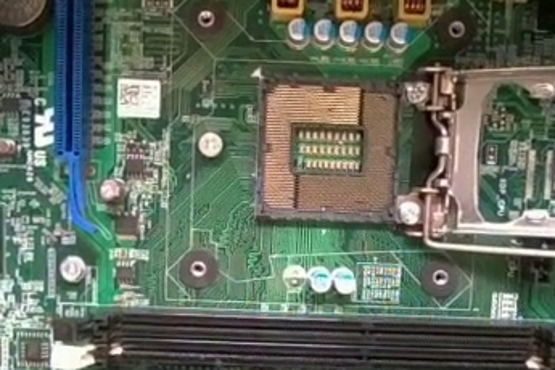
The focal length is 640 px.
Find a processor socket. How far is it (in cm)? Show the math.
Position in the image: (327, 148)
Endpoints: (259, 149), (396, 154)
Apparent size = sqrt((396 - 259)^2 + (154 - 149)^2) = 137 px
True size: about 4.1 cm
Distance = focal length * true size / apparent size = 640 * 4.1 / 137 = 19.2 cm
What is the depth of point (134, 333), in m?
0.193
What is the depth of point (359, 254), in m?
0.197
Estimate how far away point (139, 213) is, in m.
0.195
